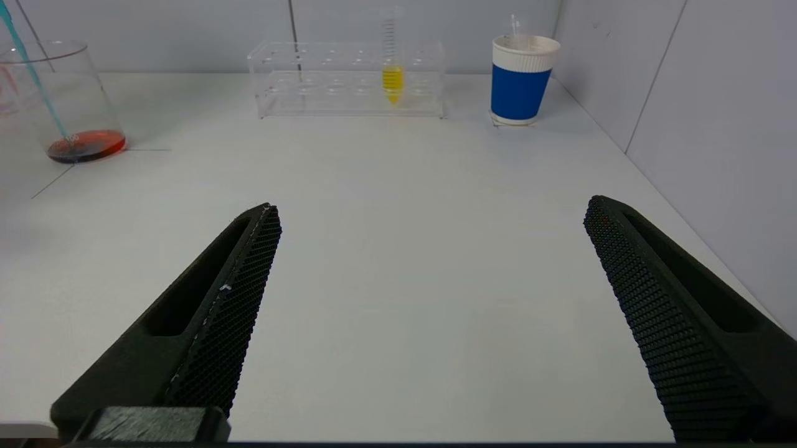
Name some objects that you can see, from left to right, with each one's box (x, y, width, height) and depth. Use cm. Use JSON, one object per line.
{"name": "clear plastic cup", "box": [0, 41, 127, 122], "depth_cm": 37.6}
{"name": "yellow test tube", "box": [382, 18, 22, 87], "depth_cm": 49.3}
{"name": "blue paper cup", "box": [491, 35, 69, 91], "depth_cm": 44.8}

